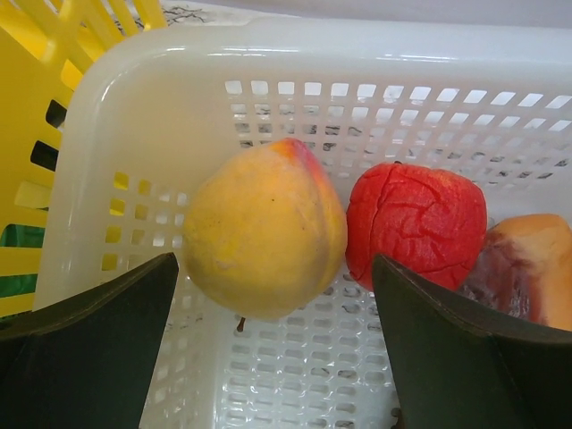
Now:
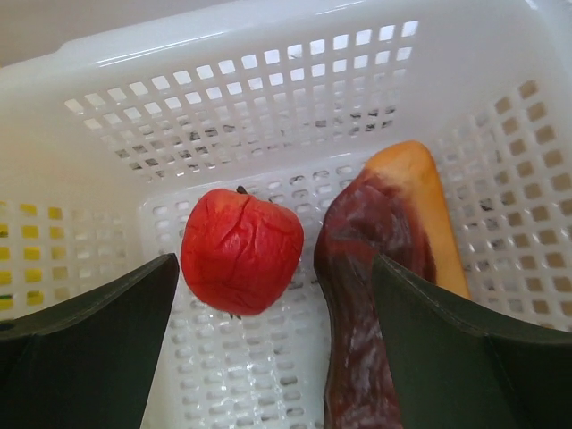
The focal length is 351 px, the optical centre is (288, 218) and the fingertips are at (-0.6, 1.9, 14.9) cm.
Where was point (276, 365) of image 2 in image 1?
[336, 403]
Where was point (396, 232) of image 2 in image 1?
[513, 309]
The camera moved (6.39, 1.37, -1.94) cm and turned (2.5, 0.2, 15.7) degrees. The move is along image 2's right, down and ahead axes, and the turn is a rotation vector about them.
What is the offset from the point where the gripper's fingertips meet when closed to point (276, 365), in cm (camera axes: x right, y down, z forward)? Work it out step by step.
In image 1: (336, 403)
Lens distortion: small
With the camera's turn undone = (336, 403) rotated by (-2.5, -0.2, -15.7) degrees = (387, 402)
Disparity in x = 387 - 276 = 111 px
Pixels from centre = 387 - 288 = 99 px
Depth = (focal length × move right - pixels from centre × move ahead) / disparity = (351 × 6.39 - 99 × (-1.94)) / 111 = (2242.89 - (-192.06)) / 111 = 2434.95 / 111 = 21.9 cm
Right of the camera = (x - centre x) × depth / focal length = (276 - 288) × 21.9 / 351 = -0.7 cm
Down from the camera = (y - centre y) × depth / focal length = (365 - 218) × 21.9 / 351 = 9.2 cm
From the fingertips = (right, down, depth) - fingertips = (-0.7, 9.2, 21.9) - (-0.6, 1.9, 14.9) = (-0.1, 7.3, 7.0) cm
Between the fingers? no
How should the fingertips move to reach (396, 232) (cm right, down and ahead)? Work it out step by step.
In image 1: (513, 309)
Lens distortion: small
With the camera's turn undone = (513, 309) rotated by (-2.5, -0.2, -15.7) degrees = (532, 260)
Disparity in x = 532 - 396 = 136 px
Pixels from centre = 532 - 288 = 244 px
Depth = (focal length × move right - pixels from centre × move ahead) / disparity = (351 × 6.39 - 244 × (-1.94)) / 136 = (2242.89 - (-473.36)) / 136 = 2716.25 / 136 = 20.0 cm
Right of the camera = (x - centre x) × depth / focal length = (396 - 288) × 20.0 / 351 = 6.2 cm
Down from the camera = (y - centre y) × depth / focal length = (232 - 218) × 20.0 / 351 = 0.8 cm
From the fingertips = (right, down, depth) - fingertips = (6.2, 0.8, 20.0) - (-0.6, 1.9, 14.9) = (6.8, -1.1, 5.1) cm
Between the fingers? no
